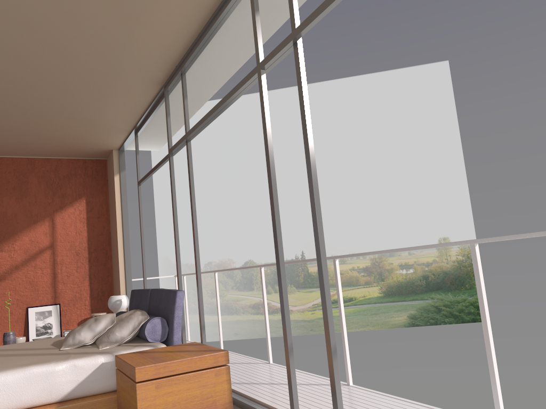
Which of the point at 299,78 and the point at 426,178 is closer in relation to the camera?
the point at 299,78

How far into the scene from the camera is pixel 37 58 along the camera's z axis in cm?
436

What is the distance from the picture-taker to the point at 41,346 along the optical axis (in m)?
4.01

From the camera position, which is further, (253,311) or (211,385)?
(253,311)

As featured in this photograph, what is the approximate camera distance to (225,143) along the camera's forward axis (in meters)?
25.2

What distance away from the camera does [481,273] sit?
2.63 metres

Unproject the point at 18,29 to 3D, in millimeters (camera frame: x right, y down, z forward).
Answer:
(-2070, -1428, 3844)

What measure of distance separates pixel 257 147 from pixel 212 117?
20848 millimetres

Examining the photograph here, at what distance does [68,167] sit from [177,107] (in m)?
2.84

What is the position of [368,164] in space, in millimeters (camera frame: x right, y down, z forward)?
(4747, -2008, 23584)

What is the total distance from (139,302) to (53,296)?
3.46 m

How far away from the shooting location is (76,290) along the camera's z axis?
748 cm

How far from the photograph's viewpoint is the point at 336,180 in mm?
23804

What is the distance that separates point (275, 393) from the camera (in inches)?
144

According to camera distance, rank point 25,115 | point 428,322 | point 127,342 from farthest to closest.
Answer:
1. point 428,322
2. point 25,115
3. point 127,342

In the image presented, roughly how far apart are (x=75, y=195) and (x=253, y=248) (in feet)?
55.3

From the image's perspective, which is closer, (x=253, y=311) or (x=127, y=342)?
(x=127, y=342)

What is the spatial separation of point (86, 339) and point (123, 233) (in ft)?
12.3

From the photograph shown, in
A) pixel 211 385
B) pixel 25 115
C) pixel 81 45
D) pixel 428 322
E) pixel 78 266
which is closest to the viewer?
pixel 211 385

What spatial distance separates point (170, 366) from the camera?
2709 mm

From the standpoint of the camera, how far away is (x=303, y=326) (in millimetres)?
23311

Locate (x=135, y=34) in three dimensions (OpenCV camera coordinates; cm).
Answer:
(-119, -148, 411)

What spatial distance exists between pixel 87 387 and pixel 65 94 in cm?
338
